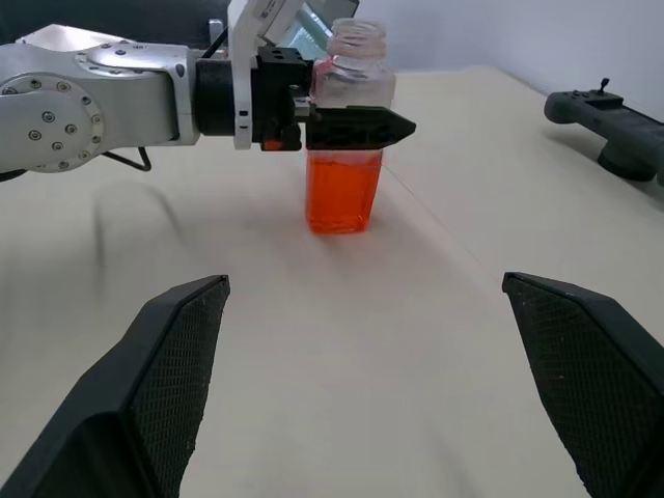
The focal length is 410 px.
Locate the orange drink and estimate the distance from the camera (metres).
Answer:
(338, 192), 0.317 metres

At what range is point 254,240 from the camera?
1.077 ft

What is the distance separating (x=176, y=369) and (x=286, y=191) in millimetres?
324

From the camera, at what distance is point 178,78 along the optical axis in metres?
0.24

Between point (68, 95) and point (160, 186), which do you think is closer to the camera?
point (68, 95)

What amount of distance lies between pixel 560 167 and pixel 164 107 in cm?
43.7

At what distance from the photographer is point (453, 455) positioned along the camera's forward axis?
0.21m

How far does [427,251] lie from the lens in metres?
0.34

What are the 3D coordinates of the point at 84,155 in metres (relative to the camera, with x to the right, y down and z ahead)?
(-0.147, -0.057, 0.244)

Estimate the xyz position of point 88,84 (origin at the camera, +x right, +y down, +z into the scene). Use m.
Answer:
(-0.134, -0.092, 0.226)

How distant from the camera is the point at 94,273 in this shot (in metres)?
0.29

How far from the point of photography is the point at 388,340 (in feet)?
0.86

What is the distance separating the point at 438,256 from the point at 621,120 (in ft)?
1.04

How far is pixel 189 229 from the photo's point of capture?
33.2 centimetres

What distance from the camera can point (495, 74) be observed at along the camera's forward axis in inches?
28.83

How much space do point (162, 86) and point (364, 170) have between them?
14.7cm

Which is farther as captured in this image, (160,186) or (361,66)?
(160,186)
